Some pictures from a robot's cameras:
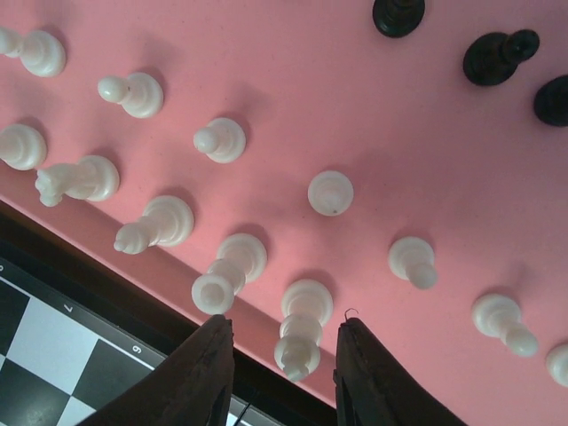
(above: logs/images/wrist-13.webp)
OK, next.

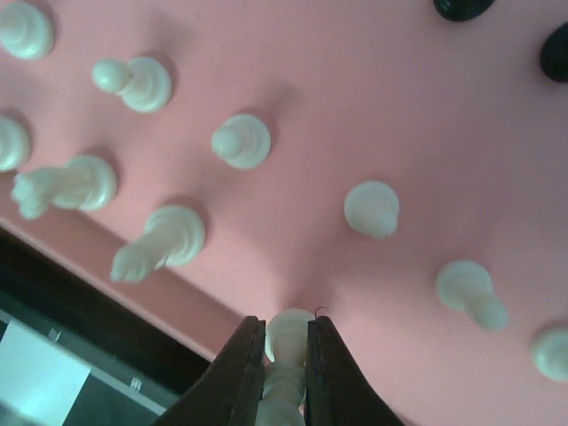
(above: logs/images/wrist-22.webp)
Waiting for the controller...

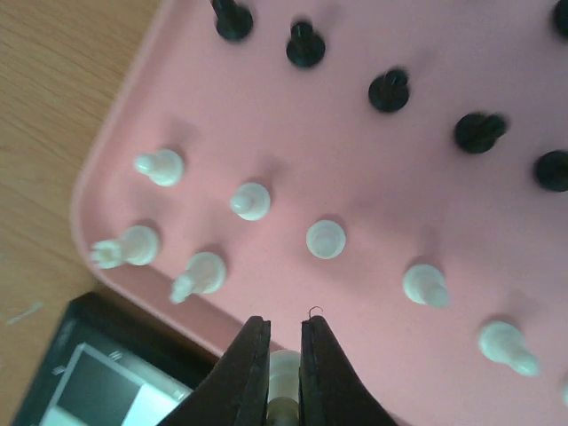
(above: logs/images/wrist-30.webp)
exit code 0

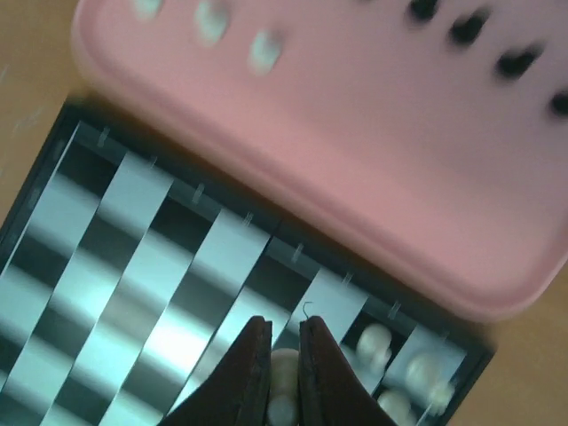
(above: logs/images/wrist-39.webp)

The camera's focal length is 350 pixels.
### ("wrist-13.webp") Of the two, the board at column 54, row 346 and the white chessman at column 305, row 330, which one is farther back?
board

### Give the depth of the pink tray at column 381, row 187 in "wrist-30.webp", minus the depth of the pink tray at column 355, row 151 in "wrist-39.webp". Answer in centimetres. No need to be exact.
-6

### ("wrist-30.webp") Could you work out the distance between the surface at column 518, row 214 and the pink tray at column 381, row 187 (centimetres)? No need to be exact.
5

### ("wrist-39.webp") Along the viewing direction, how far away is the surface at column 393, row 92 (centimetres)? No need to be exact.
20

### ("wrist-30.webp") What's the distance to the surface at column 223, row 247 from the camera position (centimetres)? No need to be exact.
15

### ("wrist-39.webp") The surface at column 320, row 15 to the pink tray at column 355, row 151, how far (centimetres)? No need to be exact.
8

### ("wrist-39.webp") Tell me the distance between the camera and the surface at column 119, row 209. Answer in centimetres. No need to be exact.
20

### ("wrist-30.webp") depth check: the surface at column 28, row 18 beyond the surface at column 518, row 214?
Yep.

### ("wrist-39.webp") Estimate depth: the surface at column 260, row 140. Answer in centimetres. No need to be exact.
20

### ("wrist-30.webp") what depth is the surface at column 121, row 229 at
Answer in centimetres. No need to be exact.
16

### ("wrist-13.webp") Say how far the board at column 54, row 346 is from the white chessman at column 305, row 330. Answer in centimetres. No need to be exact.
11

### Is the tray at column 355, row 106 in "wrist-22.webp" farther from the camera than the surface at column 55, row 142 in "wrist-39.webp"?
Nope.

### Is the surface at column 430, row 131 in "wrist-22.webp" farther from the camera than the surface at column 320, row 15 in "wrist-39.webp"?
Nope.

